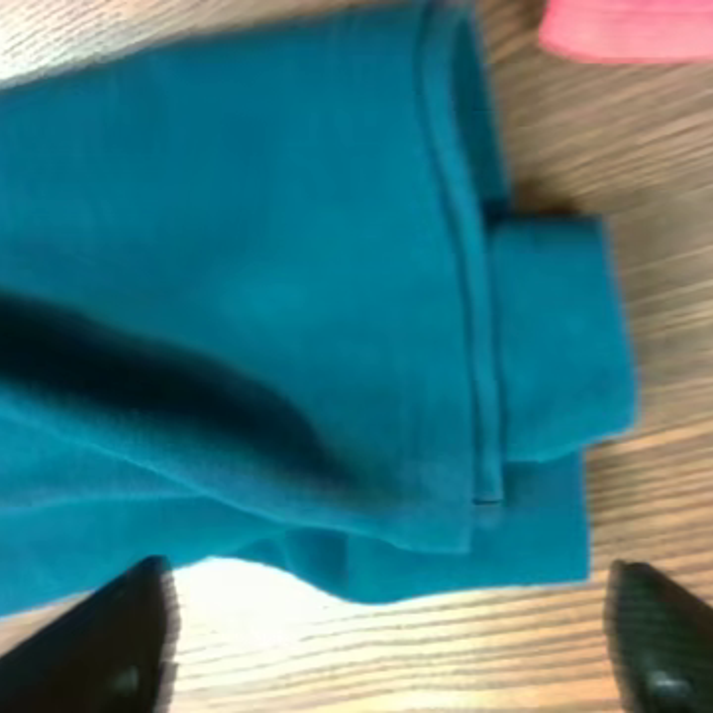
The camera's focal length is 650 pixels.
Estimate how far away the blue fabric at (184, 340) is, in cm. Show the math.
Physical size ≈ 17.0 cm
Opposite edges: (151, 50), (209, 556)
Size in the image = √((209 - 151)² + (556 - 50)²) = 509 px
Depth = focal length · physical size / size in the image = 650 · 17.0 / 509 = 21.7 cm
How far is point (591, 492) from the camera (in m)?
0.22
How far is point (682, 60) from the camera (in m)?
0.15
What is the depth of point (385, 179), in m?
0.17
